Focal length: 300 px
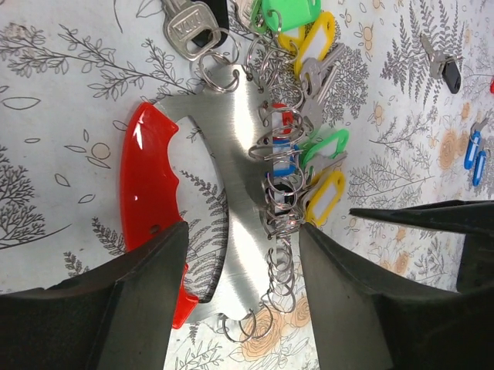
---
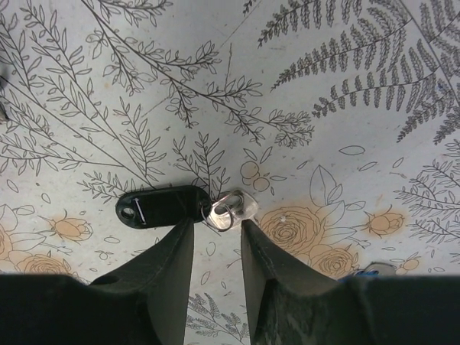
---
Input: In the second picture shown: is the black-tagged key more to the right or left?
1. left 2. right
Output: 1. left
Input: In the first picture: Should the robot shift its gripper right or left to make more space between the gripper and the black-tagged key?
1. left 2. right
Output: 1. left
